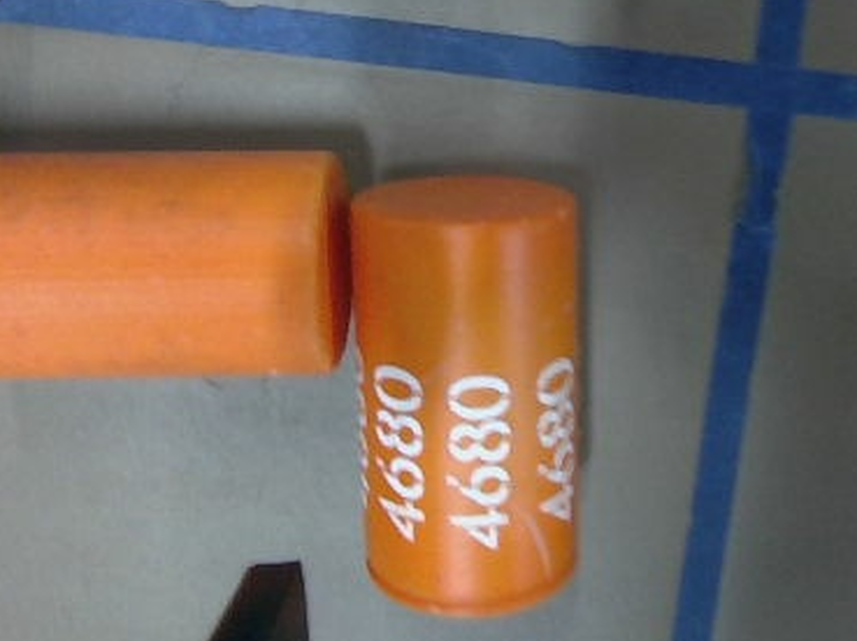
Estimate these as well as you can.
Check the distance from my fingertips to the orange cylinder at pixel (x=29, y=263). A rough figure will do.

5 in

